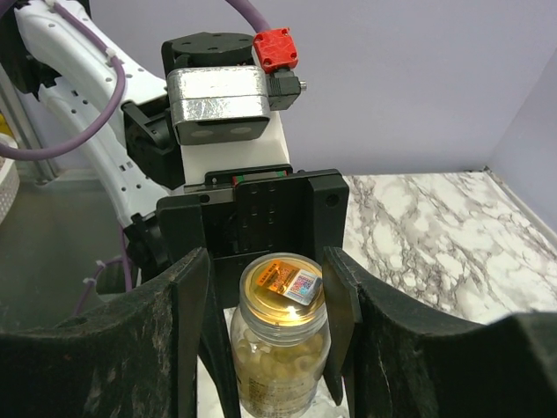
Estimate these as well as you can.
Work out how much farther the surface at (506, 274) lies from the camera than the surface at (154, 113) does. I need it in mm. Answer in a sentence.
=> The surface at (506, 274) sits 314 mm further back.
Work out how much farther the surface at (115, 96) lies from the camera than the surface at (236, 297) does. I need it in mm. Answer in a sentence.
=> The surface at (115, 96) sits 78 mm further back.
Work out how much farther the surface at (51, 171) lies from the camera than the surface at (197, 135) does. I need it in mm. Answer in a sentence.
=> The surface at (51, 171) sits 526 mm further back.
How far off is the surface at (127, 240) from whoever took this picture? I need it in mm. Answer in a sentence.
=> It's 481 mm away.
How far would I have to move to get from the surface at (51, 171) to the surface at (506, 274) in a straight line? I need it in mm. Answer in a sentence.
=> They're about 894 mm apart.
Length of the straight line joining the surface at (127, 240) and the surface at (115, 96)? I need it in mm. Answer in a sentence.
=> I'd say 236 mm.
Compute the norm of the vector from the surface at (154, 113) to the surface at (236, 297). I need it in mm. Answer in a sentence.
=> I'd say 185 mm.
